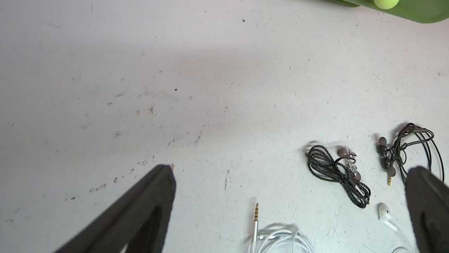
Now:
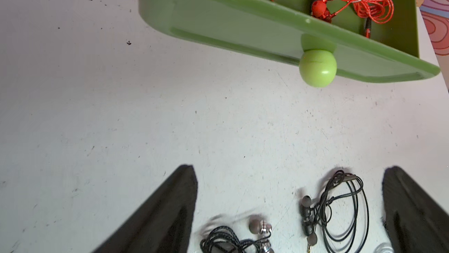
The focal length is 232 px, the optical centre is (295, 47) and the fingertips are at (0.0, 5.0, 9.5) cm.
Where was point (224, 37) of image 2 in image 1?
out of view
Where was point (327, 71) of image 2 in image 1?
out of view
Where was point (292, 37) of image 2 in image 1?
out of view
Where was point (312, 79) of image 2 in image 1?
[381, 1]
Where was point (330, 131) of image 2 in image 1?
[397, 93]
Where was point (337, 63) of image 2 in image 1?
out of view
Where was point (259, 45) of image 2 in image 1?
out of view
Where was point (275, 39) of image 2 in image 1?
out of view
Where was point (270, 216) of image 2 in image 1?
[353, 149]
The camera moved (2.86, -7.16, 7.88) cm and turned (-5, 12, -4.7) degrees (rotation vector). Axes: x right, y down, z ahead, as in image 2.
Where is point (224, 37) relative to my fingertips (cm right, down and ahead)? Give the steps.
In image 1: out of view, so can't triangulate
Depth: about 13.0 cm
Right of the camera = (x - centre x) * depth / focal length = (224 - 295) * 13.0 / 232 = -4.0 cm
Down from the camera = (y - centre y) * depth / focal length = (37 - 47) * 13.0 / 232 = -0.6 cm
Offset = (right, down, depth) - fingertips = (-4.0, -0.6, 13.0) - (0.0, 5.0, 9.5) = (-4.0, -5.6, 3.5) cm
Is that point where the fingertips would close? no
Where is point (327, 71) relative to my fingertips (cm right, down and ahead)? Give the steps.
In image 1: out of view, so can't triangulate
Depth: about 13.9 cm
Right of the camera = (x - centre x) * depth / focal length = (327 - 295) * 13.9 / 232 = 1.9 cm
Down from the camera = (y - centre y) * depth / focal length = (71 - 47) * 13.9 / 232 = 1.4 cm
Offset = (right, down, depth) - fingertips = (1.9, 1.4, 13.9) - (0.0, 5.0, 9.5) = (1.9, -3.6, 4.4) cm
Is that point where the fingertips would close? no
